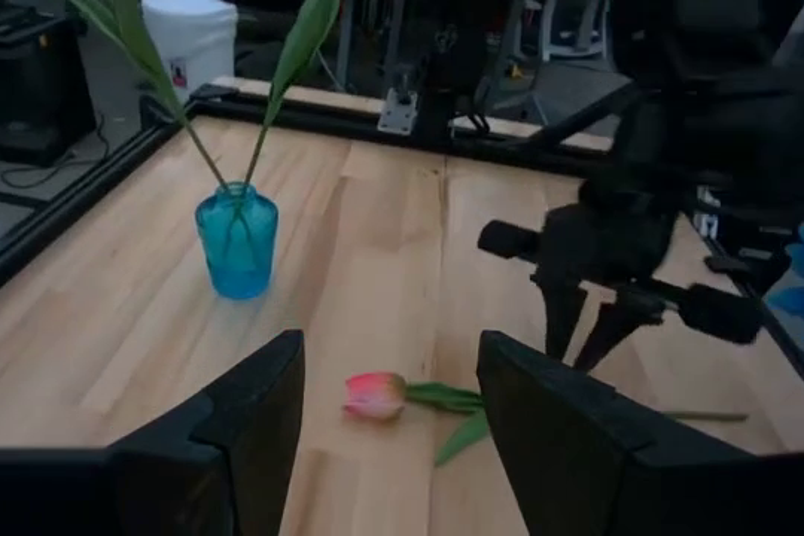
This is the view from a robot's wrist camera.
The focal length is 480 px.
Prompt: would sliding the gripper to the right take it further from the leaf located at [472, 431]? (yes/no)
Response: no

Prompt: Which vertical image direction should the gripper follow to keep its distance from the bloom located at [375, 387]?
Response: up

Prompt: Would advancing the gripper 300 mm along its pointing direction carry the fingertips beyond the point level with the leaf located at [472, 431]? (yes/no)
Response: yes

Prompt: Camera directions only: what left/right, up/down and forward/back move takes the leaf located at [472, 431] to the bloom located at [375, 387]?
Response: 72 mm to the left, 31 mm up and 8 mm forward

